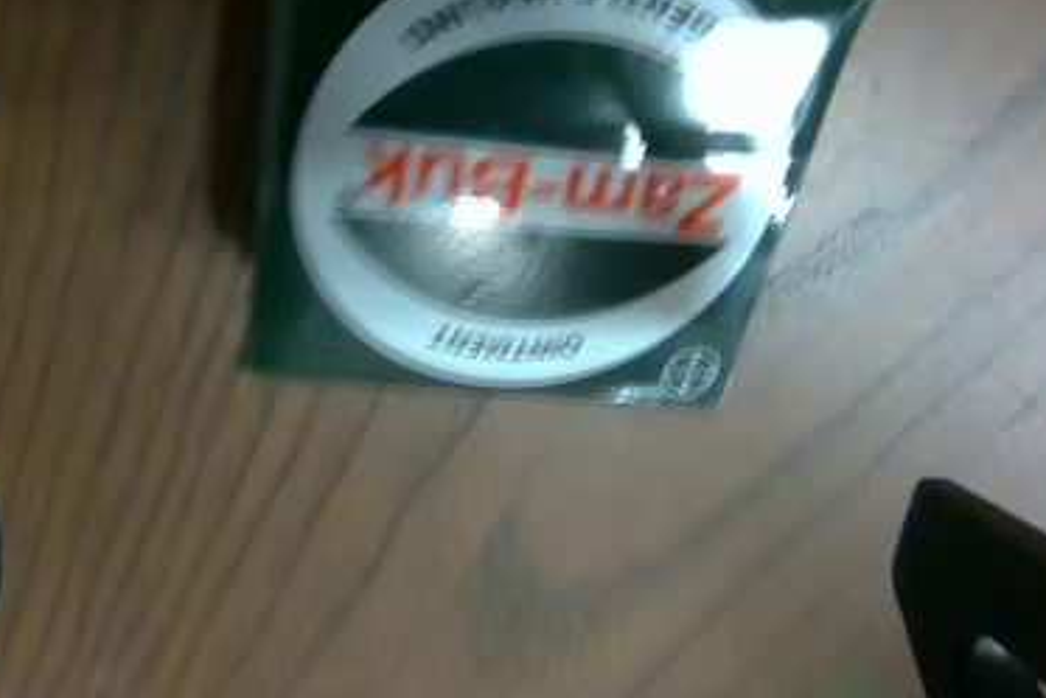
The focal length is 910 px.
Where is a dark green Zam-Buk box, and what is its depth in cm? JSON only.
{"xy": [562, 49], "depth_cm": 9.3}
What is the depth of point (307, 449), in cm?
14.8
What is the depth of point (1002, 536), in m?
0.08
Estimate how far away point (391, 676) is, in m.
0.18
